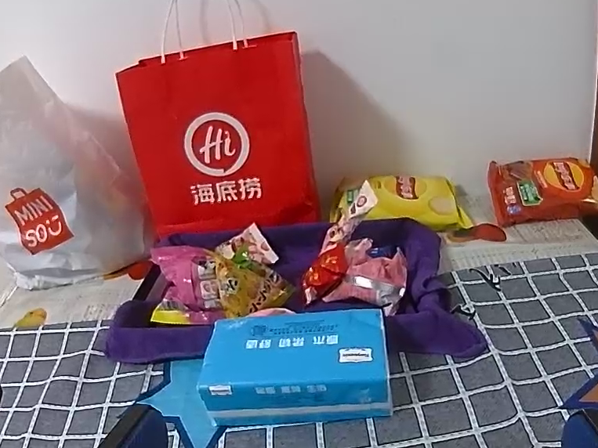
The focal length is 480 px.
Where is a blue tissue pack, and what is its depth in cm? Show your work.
Location: (284, 368)
Edges: (199, 375), (387, 361)
Span in pixels = sqrt((387 - 199)**2 + (375 - 361)**2) = 189 px
Real span ~ 15.4 cm
Distance from the camera = focal length * real span / span in pixels = 480 * 15.4 / 189 = 39.1 cm
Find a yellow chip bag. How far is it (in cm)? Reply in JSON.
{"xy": [423, 198], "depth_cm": 66.2}
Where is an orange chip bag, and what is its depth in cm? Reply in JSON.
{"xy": [545, 188], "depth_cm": 66.9}
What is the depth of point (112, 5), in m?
0.54
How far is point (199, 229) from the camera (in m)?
0.63
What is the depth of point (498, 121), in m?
0.70
